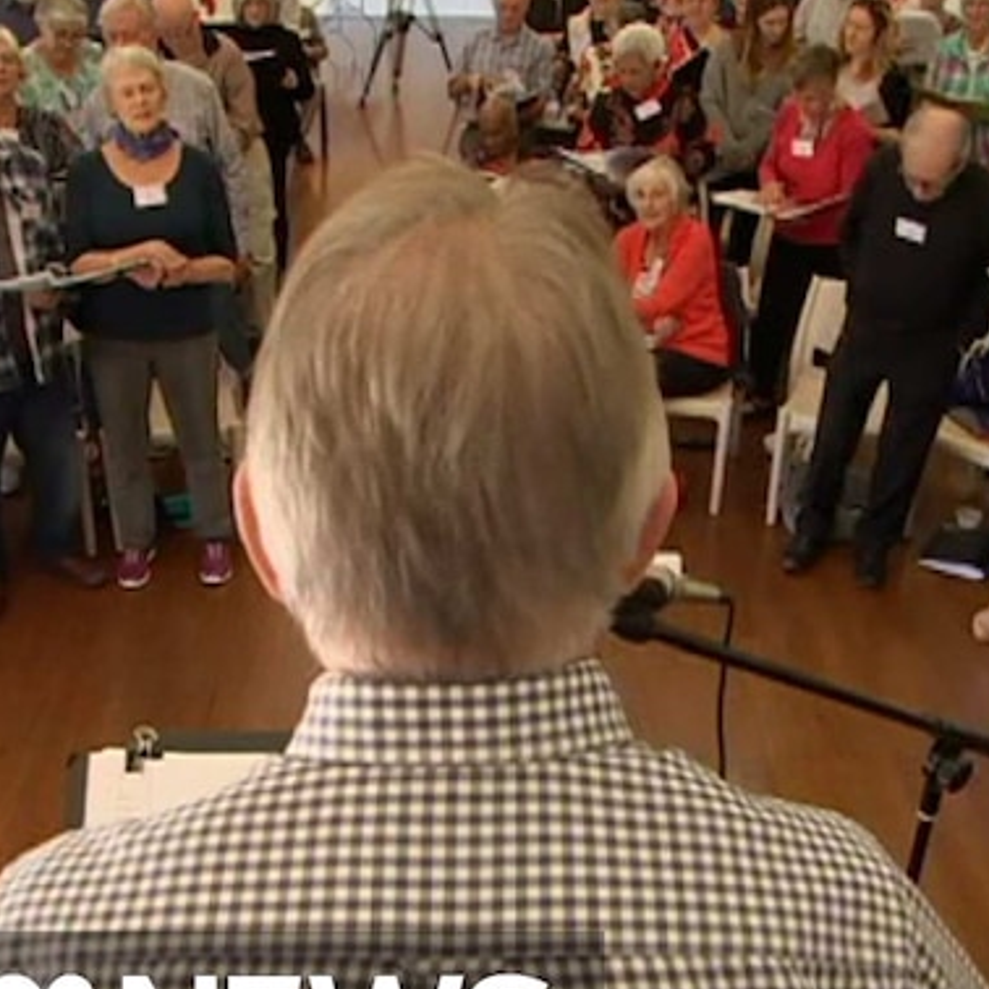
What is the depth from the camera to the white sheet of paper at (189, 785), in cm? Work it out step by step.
Opposite edges: (83, 800), (276, 757)
True size across the view: about 25.6 cm
Size in the image = sqrt((276 - 83)^2 + (800 - 757)^2) = 198 px
Focal length: about 1320 px
Depth = focal length * true size / size in the image = 1320 * 25.6 / 198 = 170.7 cm
